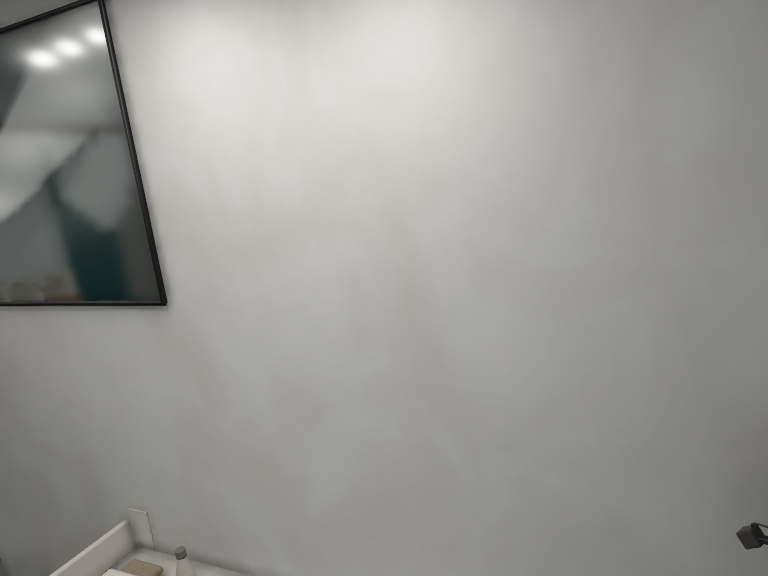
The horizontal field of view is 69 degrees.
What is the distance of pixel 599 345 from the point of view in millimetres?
964

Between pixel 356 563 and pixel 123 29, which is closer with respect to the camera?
pixel 123 29

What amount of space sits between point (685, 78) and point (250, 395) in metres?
1.085

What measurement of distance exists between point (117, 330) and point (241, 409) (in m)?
0.422

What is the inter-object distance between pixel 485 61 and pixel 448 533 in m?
0.947

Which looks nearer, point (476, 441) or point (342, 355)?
point (476, 441)

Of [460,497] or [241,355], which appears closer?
[460,497]

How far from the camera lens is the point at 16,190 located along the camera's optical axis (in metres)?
1.498

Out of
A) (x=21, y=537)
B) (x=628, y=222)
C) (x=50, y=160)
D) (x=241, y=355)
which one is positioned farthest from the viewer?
(x=21, y=537)

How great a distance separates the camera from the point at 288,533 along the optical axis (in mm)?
1395

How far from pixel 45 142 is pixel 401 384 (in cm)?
109.3

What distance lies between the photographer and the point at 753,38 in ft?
2.540

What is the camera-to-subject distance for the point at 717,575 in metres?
0.977

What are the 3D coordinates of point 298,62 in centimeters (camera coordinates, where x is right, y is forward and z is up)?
(-16.5, 106.9, 43.5)

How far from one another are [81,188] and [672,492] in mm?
1469

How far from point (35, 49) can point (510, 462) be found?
145.2cm

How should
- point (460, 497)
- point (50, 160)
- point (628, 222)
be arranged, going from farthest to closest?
1. point (50, 160)
2. point (460, 497)
3. point (628, 222)

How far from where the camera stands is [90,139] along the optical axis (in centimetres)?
133.9

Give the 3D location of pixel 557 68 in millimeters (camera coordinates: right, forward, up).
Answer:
(277, 885, 351)

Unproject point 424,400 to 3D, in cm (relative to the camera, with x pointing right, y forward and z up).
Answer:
(8.3, 113.7, -23.1)

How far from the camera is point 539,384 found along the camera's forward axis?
102.7 cm

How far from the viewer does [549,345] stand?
1.001m

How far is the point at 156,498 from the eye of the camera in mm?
1582
